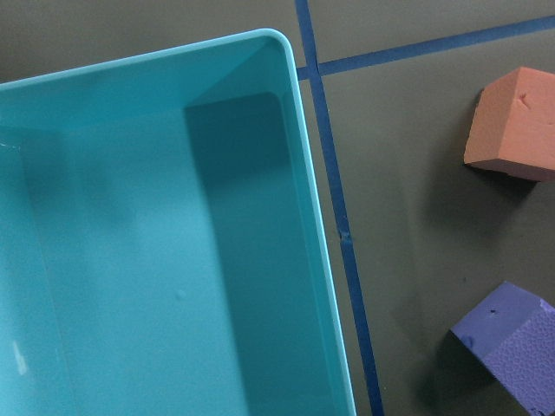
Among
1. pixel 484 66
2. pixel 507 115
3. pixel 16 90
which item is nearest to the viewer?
pixel 16 90

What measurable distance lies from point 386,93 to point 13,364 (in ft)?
1.149

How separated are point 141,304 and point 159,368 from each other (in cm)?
5.6

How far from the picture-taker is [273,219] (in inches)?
12.86

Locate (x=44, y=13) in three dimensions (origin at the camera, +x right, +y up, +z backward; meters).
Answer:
(-0.189, 0.160, -0.324)

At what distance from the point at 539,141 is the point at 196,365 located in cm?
30.4

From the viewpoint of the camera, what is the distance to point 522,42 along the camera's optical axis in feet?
1.020

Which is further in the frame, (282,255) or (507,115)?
(282,255)

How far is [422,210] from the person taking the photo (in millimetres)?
322

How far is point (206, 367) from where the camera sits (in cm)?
33.7

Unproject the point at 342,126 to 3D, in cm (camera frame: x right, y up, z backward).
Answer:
(5.1, 6.6, -32.1)

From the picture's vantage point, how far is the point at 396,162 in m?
0.321

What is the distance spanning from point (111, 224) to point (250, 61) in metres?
0.178

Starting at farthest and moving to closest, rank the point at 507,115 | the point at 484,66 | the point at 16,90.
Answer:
the point at 484,66 > the point at 507,115 > the point at 16,90

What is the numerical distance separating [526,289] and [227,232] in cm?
24.5

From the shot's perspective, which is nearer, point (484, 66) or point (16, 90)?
point (16, 90)

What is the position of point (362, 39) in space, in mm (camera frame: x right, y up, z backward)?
(66, 134, -316)

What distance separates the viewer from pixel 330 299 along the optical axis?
227mm

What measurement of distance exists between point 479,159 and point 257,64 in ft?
0.559

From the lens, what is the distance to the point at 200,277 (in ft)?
1.089

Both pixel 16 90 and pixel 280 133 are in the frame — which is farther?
pixel 280 133

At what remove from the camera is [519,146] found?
26.2cm

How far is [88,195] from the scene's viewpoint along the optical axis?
1.086ft
